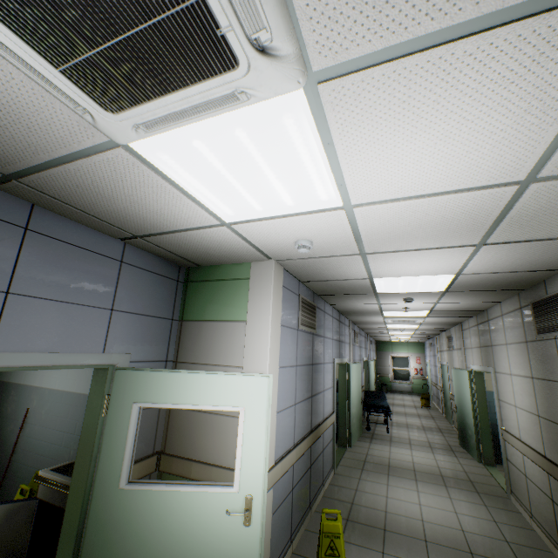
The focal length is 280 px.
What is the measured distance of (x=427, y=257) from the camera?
2.85 metres

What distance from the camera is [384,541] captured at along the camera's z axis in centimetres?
356

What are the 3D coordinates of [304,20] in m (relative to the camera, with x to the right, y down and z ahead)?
(0.08, -0.80, 0.87)

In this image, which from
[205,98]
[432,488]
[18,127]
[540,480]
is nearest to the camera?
[205,98]

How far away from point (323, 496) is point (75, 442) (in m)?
3.81

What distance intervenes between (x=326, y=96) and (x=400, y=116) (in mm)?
340

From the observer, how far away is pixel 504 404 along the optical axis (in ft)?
16.2

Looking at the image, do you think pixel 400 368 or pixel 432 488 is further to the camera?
pixel 400 368

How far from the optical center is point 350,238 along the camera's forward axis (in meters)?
2.47

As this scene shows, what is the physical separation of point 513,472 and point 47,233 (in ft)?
23.8

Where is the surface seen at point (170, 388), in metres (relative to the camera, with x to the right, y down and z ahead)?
(-1.00, 1.01, 2.58)

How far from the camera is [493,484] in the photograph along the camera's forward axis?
540cm

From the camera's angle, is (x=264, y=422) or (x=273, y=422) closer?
(x=264, y=422)

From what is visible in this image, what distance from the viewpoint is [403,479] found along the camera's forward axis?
5.43 m

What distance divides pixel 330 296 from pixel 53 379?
4.45 metres

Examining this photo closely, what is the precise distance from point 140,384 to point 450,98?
2967mm

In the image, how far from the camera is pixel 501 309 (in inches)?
190

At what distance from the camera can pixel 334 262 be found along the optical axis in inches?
125

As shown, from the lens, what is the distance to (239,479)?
2412 millimetres

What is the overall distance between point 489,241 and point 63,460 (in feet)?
17.8

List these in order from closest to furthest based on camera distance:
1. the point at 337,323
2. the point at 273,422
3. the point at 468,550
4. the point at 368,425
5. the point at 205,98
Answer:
the point at 205,98 < the point at 273,422 < the point at 468,550 < the point at 337,323 < the point at 368,425

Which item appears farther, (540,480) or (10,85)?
(540,480)

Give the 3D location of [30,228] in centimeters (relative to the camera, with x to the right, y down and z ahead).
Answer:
(-188, -38, 211)
